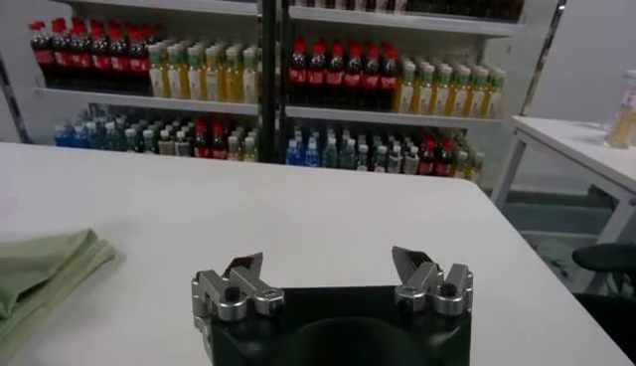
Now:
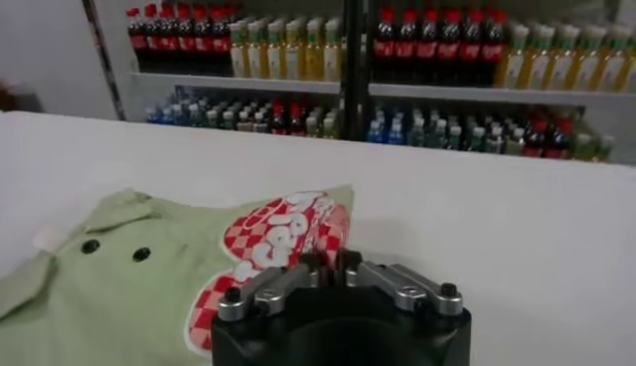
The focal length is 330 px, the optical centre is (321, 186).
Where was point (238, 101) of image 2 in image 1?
[159, 120]
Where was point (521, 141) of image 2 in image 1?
[416, 157]
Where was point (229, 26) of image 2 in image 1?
[147, 47]
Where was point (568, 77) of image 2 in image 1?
[447, 105]
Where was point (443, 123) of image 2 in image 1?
[353, 142]
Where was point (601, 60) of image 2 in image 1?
[469, 92]
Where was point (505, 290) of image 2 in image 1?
[356, 271]
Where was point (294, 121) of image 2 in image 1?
[216, 140]
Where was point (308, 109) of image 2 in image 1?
[230, 129]
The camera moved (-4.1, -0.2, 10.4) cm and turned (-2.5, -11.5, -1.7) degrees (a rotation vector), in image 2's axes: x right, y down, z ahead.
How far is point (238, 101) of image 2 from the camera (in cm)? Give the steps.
In image 1: (159, 120)
Lens distortion: small
Without the rotation = (159, 120) rotated by (2.5, 11.5, 1.7) degrees = (236, 107)
Disparity in y = 107 - 101 = 6 px, too small to triangulate
Depth ~ 156.2 cm
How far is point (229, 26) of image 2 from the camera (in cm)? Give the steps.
In image 1: (147, 47)
Lens distortion: small
Without the rotation = (147, 47) rotated by (2.5, 11.5, 1.7) degrees = (226, 38)
Disparity in y = 38 - 26 = 12 px
Pixels from centre = 38 - 186 = -148 px
Depth = (focal length * move down - pixels from centre * move ahead) / disparity = (330 * (-0.2) - (-148) * 10.4) / 12 = (-66 - (-1539.2)) / 12 = 1473.2 / 12 = 122.8 cm
